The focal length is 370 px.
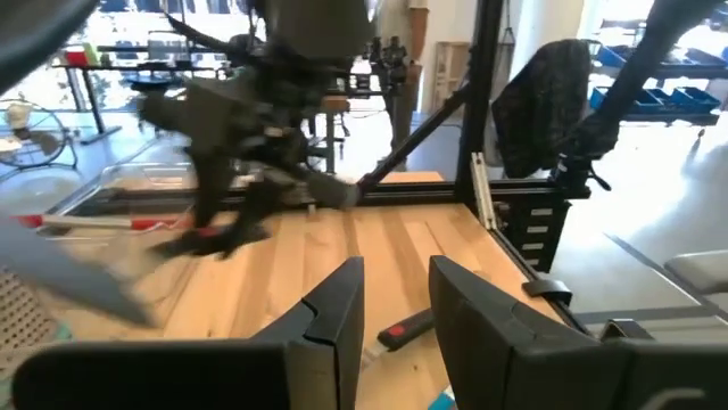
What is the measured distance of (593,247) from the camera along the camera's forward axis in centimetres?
229.8

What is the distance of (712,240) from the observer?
239.8 cm

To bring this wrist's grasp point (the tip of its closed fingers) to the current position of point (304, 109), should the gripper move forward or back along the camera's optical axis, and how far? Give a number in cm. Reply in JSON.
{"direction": "forward", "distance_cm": 17.7}

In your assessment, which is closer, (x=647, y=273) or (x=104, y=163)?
(x=647, y=273)

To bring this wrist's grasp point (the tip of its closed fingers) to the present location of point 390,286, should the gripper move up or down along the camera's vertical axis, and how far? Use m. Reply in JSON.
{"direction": "down", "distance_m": 0.088}

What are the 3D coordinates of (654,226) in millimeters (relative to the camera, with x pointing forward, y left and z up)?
(2567, -2030, -123)

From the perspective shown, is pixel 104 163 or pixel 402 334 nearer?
pixel 402 334

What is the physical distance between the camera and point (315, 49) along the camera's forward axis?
22.2 centimetres

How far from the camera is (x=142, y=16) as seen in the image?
3.702 meters

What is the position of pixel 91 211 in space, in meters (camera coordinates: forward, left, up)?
(0.663, 0.500, -0.005)

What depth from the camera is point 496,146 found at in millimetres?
2177

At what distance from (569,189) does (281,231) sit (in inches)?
23.60

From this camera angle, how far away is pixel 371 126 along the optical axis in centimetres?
340.8

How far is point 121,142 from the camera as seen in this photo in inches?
147.57

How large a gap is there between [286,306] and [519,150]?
1.931 m

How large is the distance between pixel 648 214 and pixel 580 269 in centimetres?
115.6

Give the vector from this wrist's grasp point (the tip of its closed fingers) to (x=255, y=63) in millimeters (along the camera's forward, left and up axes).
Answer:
(164, 93, 128)

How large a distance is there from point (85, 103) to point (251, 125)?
4.717 m

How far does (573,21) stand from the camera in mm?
3228

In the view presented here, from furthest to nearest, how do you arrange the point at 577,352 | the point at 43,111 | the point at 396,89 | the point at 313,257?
the point at 43,111 → the point at 396,89 → the point at 313,257 → the point at 577,352

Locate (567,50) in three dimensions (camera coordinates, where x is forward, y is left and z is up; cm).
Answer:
(195.0, -107.2, 84.3)

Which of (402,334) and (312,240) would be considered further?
(312,240)

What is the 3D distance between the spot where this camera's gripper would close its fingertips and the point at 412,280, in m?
0.421

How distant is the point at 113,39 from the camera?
12.057ft

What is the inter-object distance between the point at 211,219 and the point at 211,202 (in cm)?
1.6

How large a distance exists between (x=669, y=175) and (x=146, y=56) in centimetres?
529.7

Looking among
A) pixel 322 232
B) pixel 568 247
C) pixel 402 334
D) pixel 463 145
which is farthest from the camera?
pixel 568 247
